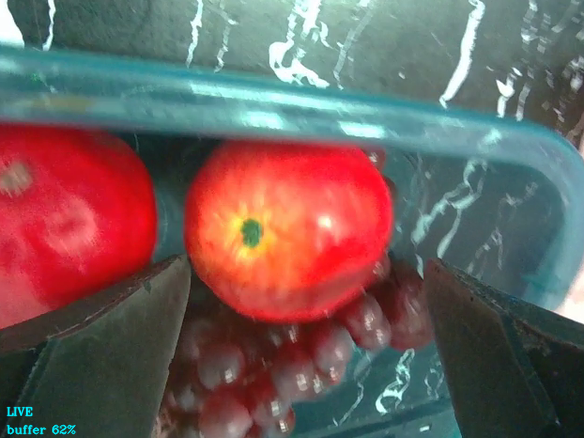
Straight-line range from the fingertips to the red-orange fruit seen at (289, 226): 1.2 inches.
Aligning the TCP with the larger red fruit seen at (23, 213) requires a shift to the left.
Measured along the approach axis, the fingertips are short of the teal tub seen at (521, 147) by 0.9 inches.
